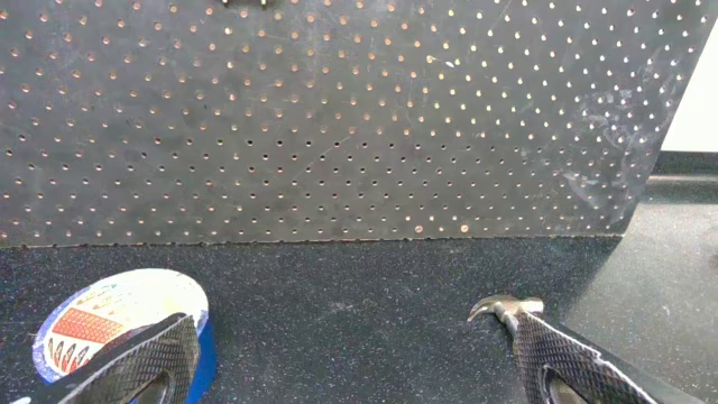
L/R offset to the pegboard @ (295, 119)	2.3 inches left
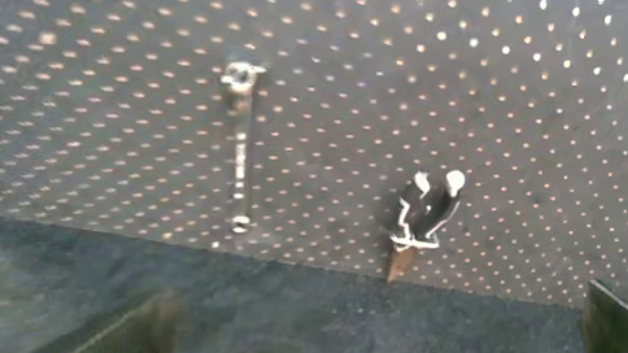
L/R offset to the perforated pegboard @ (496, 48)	3.2 inches right
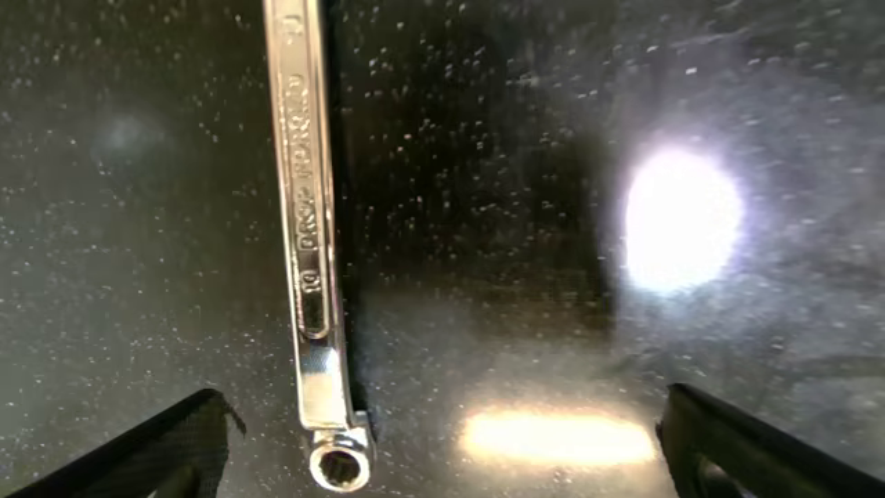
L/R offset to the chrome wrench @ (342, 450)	1.1 inches left
